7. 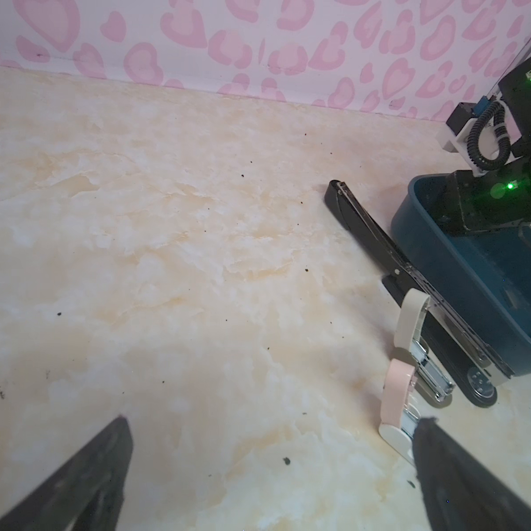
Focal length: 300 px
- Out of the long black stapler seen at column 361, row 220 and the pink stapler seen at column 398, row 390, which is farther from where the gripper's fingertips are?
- the long black stapler
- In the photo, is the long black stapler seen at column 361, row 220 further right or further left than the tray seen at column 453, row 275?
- left
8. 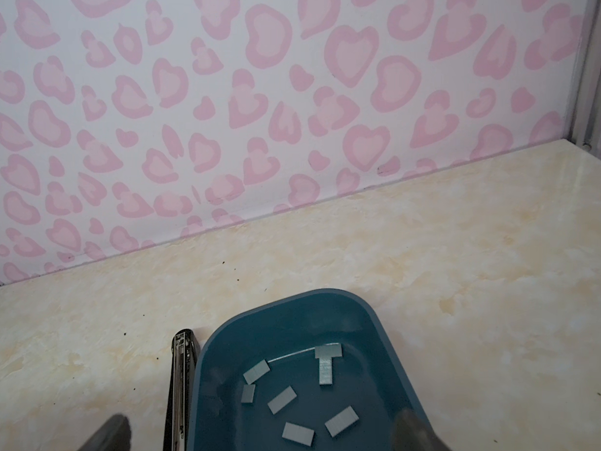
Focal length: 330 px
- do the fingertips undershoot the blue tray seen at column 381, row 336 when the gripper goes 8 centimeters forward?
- yes
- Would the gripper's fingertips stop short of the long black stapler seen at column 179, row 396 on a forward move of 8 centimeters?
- yes
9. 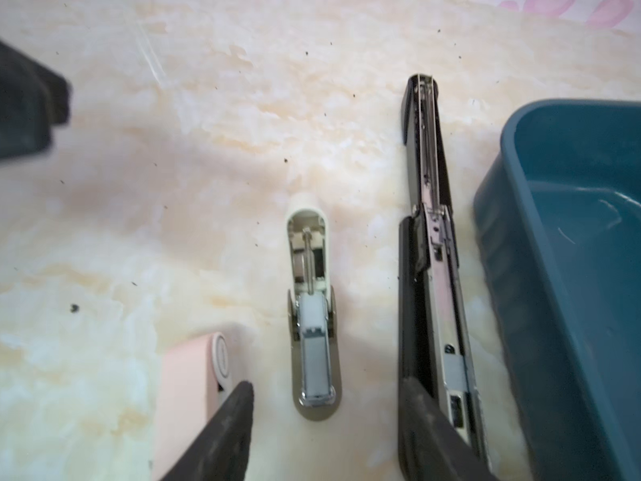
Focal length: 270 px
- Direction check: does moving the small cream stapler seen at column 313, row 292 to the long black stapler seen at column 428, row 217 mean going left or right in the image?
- right
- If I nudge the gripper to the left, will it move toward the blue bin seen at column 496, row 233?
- no
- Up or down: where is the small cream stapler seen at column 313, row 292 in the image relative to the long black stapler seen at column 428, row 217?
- down
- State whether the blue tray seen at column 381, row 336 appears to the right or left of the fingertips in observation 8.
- right
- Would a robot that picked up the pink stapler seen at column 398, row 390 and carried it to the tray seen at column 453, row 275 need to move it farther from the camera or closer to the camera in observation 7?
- farther
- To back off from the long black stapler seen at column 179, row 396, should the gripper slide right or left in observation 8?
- right
